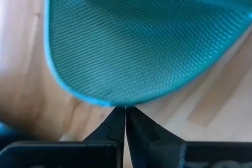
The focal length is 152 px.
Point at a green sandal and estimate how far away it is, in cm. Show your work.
Position in the image: (140, 46)
Edges: (46, 52), (223, 52)
Size in pixels = 223 − 46 = 177 px
Actual size ≈ 11.8 cm
Distance from the camera = focal length × actual size ÷ size in pixels = 152 × 11.8 ÷ 177 = 10.1 cm
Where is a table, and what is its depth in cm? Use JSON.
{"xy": [19, 93], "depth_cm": 13.6}
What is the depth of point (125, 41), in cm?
10.3
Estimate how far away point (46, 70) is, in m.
0.123
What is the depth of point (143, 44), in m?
0.102
